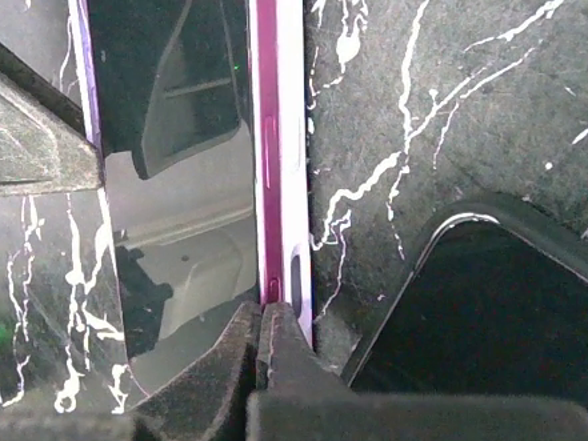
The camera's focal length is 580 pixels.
my fingertips and the phone at [523, 316]: how far apart? Roughly is fine.
Answer: I estimate 0.06 m.
